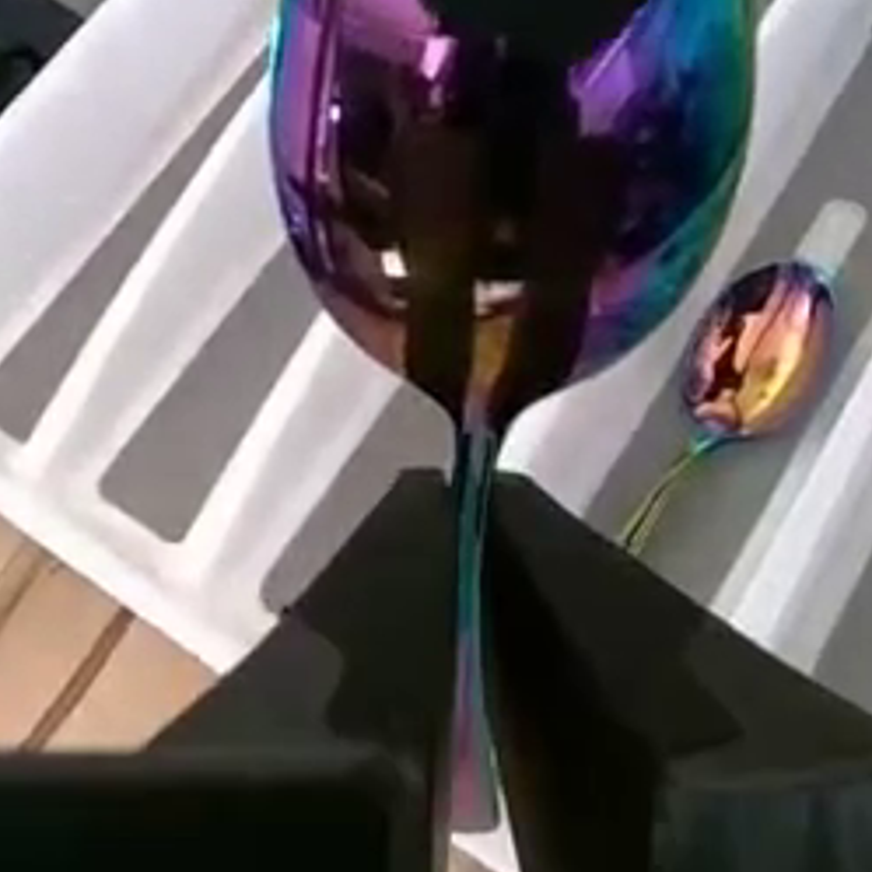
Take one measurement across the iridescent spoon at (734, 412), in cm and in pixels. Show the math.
Real span ≈ 2.3 cm
Opposite edges: (680, 392), (779, 429)
Span in the image = √((779 - 680)² + (429 - 392)²) = 106 px
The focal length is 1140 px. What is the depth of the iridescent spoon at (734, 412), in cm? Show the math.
Distance = focal length × real span / span in the image = 1140 × 2.3 / 106 = 24.7 cm
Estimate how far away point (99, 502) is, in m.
0.304
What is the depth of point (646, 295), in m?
0.095
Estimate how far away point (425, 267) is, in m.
0.092
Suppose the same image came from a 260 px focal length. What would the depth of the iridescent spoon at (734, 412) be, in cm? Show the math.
Distance = focal length × real span / span in the image = 260 × 2.3 / 106 = 5.6 cm
